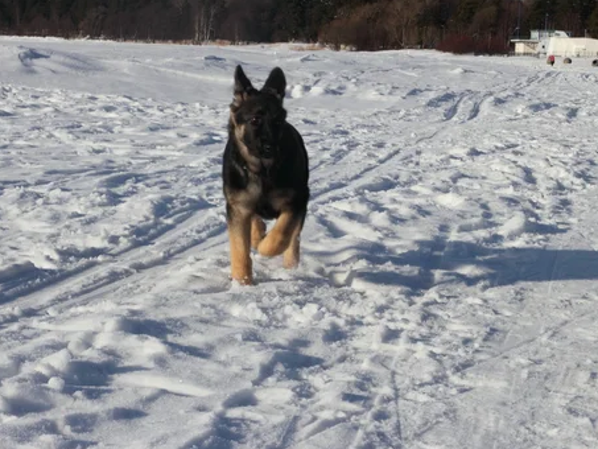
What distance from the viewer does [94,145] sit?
40.7ft

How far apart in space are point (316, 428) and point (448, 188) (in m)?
6.48

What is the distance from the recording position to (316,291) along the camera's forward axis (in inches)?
223

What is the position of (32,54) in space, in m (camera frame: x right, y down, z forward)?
(-7.11, -4.53, 24.51)

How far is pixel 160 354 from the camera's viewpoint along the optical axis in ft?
14.4

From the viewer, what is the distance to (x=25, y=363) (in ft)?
13.7

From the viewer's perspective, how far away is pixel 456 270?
635 centimetres

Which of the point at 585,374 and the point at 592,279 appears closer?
the point at 585,374

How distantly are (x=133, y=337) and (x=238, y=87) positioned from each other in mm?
1973

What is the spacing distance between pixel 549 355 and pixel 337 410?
1377mm

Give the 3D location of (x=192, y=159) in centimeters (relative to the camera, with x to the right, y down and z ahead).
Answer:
(-134, -82, 1159)

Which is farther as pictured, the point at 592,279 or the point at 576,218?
the point at 576,218

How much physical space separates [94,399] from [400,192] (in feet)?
19.9

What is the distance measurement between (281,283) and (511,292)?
1.45 meters

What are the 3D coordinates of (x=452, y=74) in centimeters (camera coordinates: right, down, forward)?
(541, -530, 3282)

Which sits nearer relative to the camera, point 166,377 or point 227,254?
point 166,377

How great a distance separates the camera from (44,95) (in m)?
18.8

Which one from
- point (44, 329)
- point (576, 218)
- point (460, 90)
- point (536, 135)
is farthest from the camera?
point (460, 90)

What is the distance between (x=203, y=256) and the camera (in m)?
6.54

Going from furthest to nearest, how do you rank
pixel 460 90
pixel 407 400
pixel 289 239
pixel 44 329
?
pixel 460 90 > pixel 289 239 > pixel 44 329 > pixel 407 400

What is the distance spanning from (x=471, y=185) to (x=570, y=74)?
31.5m

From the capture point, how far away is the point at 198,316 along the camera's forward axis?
16.7 feet

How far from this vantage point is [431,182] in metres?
10.0
